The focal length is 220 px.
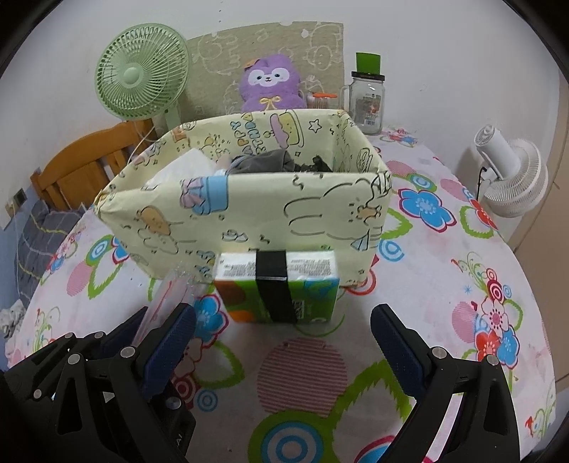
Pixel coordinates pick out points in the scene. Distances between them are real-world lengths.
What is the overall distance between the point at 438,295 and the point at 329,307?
104mm

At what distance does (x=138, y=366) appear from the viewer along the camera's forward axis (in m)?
0.06

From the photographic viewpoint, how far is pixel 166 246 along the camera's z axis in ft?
0.44

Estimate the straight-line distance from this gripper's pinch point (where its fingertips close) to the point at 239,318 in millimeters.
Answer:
39

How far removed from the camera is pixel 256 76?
375 millimetres

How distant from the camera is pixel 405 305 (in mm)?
147

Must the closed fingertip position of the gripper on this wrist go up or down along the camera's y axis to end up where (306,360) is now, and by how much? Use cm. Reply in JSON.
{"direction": "down", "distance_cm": 4.0}

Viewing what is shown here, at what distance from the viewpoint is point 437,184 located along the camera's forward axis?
26.3 centimetres

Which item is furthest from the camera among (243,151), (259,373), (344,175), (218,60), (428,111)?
(428,111)

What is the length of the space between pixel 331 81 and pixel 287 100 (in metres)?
0.17

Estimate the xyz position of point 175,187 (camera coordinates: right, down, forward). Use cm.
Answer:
(-5.6, -2.9, 10.2)

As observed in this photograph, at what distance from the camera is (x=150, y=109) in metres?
0.31

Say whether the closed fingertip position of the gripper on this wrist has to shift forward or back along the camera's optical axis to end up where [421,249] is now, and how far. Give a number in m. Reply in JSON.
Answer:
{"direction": "forward", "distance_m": 0.054}

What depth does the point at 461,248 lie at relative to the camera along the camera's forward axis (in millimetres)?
178

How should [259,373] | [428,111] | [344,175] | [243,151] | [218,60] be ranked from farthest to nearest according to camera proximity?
[428,111], [218,60], [243,151], [259,373], [344,175]

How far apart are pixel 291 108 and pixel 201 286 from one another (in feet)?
1.29

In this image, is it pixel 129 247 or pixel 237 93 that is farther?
pixel 237 93

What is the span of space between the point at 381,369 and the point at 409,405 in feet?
0.12

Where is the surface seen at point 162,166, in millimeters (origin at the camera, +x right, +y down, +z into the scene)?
(-121, -78, 187)

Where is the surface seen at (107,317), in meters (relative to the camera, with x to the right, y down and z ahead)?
(-0.172, 0.072, 0.154)

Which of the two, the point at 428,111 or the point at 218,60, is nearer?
the point at 218,60

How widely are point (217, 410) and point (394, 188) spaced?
0.990 feet

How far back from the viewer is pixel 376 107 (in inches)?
14.00

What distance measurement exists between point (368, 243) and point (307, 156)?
0.14m

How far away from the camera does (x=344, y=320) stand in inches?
5.77

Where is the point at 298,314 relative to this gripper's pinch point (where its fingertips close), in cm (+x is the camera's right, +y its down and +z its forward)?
(0.9, 0.9, 0.7)

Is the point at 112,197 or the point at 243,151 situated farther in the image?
the point at 243,151
